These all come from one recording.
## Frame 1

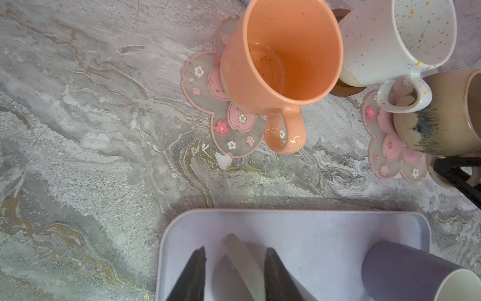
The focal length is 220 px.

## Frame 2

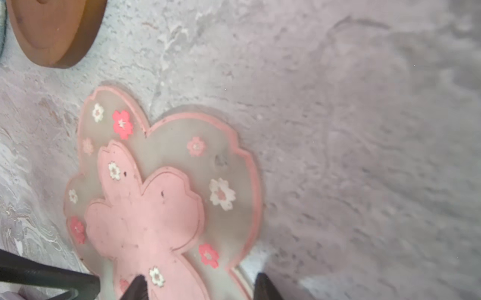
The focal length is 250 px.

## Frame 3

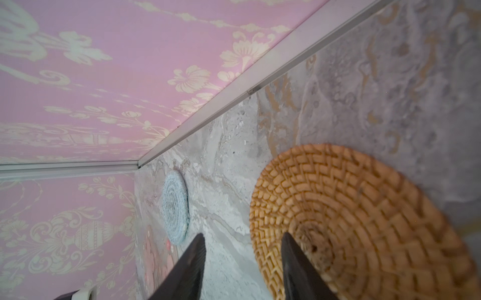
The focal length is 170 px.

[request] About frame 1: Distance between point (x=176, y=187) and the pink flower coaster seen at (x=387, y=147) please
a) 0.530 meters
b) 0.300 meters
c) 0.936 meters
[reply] b
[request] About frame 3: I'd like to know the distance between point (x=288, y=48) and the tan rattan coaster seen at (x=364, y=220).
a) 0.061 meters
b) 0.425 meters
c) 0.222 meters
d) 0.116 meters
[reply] d
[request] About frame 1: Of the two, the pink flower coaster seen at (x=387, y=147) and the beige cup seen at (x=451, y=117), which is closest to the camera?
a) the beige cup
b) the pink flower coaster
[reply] a
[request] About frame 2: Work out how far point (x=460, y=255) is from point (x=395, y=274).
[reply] 0.015 meters
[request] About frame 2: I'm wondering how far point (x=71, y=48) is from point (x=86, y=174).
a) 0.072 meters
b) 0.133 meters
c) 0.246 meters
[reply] a
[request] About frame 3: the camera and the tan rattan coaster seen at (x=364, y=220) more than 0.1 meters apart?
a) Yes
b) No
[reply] b
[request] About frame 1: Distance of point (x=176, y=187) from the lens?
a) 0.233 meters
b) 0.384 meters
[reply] a
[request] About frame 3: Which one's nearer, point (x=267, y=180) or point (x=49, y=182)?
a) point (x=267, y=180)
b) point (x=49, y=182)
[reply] a
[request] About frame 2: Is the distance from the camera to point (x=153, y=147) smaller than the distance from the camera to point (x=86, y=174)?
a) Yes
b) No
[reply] a
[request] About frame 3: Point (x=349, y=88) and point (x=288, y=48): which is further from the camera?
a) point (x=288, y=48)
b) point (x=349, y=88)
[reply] a
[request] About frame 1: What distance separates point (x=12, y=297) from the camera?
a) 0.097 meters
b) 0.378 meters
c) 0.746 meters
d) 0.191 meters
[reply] d
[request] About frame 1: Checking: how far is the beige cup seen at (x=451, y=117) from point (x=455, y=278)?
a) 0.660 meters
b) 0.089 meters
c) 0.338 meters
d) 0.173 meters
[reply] d
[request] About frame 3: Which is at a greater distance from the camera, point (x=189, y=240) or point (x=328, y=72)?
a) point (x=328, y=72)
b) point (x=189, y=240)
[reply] b
